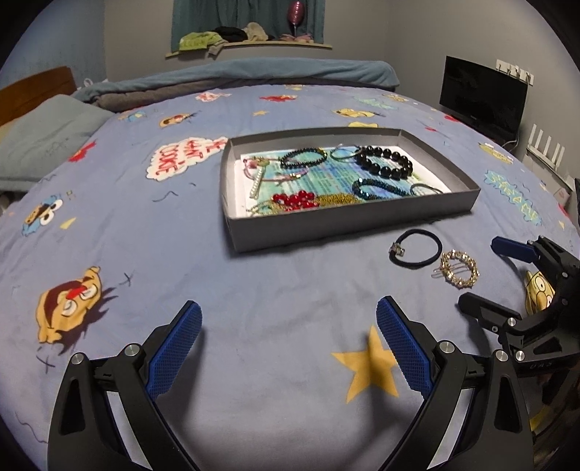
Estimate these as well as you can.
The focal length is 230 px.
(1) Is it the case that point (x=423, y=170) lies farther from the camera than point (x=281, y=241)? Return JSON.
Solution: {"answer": true}
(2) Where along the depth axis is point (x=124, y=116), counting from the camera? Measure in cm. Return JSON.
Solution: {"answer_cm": 59.7}
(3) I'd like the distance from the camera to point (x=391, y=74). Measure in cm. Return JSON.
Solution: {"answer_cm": 95.2}
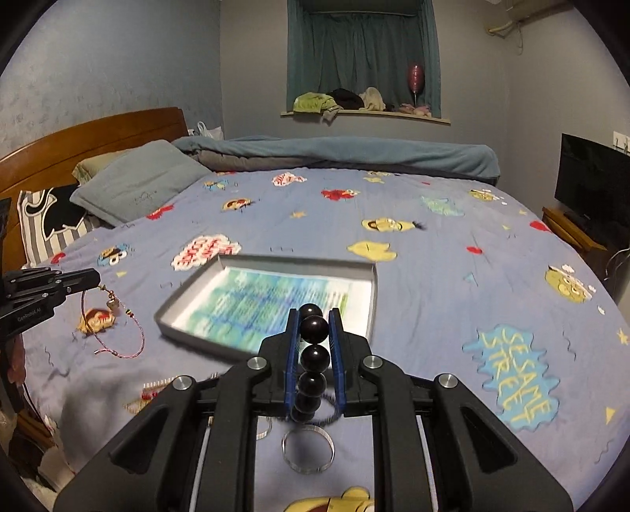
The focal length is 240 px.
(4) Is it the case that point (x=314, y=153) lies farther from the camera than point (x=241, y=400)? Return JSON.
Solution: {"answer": true}
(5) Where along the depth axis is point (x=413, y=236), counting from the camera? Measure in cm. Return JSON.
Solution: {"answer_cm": 50.4}
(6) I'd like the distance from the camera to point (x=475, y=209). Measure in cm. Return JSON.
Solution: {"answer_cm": 63.0}
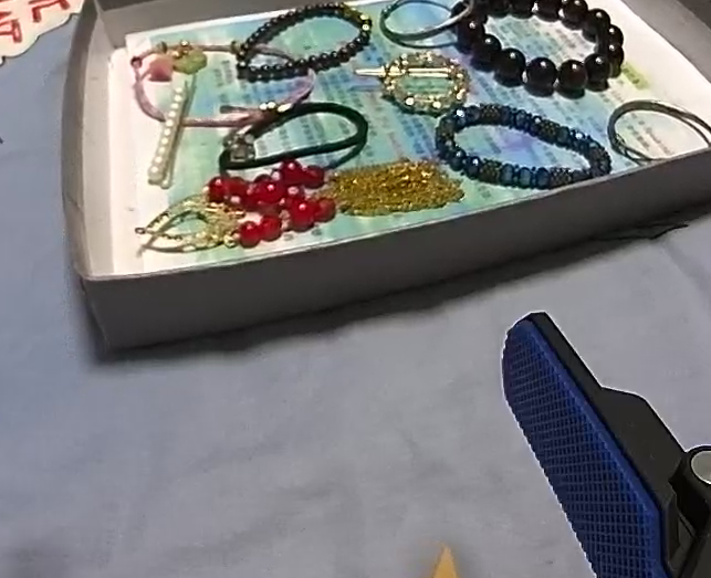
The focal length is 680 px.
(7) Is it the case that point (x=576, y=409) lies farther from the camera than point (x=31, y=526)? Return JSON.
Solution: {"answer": false}
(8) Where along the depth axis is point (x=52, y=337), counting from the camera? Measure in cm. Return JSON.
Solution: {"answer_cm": 20.9}
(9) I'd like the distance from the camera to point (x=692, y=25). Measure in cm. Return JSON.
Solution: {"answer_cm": 29.7}
